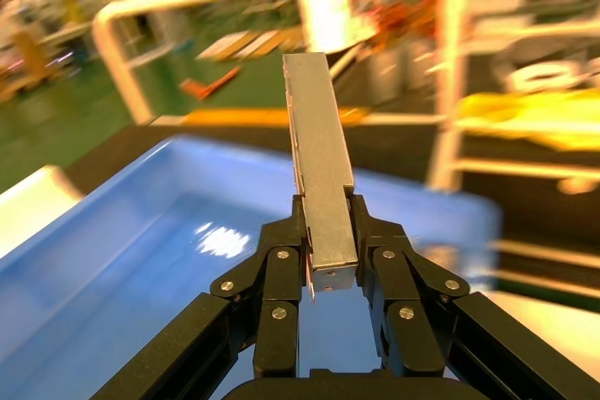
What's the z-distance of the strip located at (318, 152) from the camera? Close to 17.2 centimetres.
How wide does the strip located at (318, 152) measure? Roughly 2.5 centimetres.
